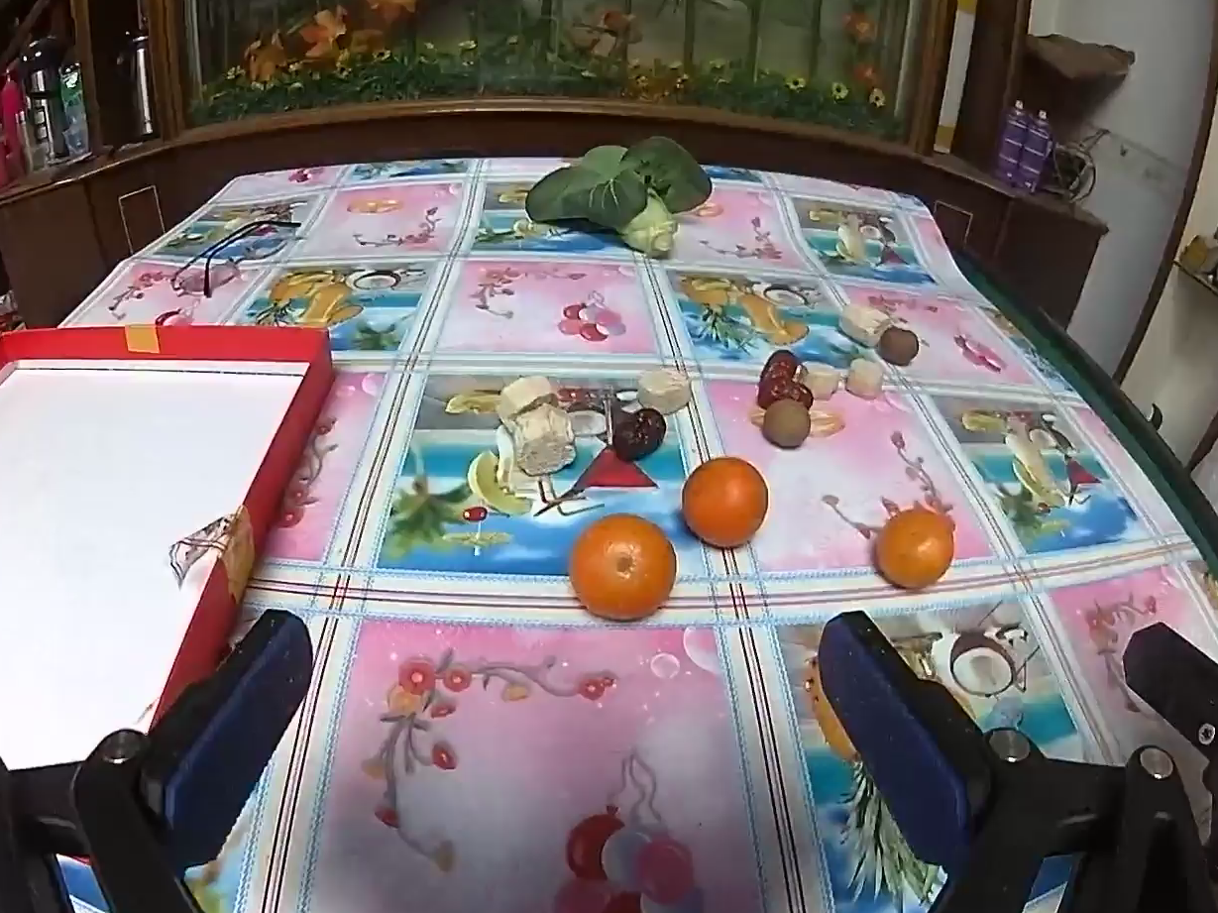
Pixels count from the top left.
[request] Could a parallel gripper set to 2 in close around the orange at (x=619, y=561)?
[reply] Yes.
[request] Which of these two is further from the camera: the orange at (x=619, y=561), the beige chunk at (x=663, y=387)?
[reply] The beige chunk is farther.
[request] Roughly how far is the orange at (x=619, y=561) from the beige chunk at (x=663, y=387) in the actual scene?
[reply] Looks like 0.118 m.
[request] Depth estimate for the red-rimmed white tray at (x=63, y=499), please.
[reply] Approximately 0.209 m.
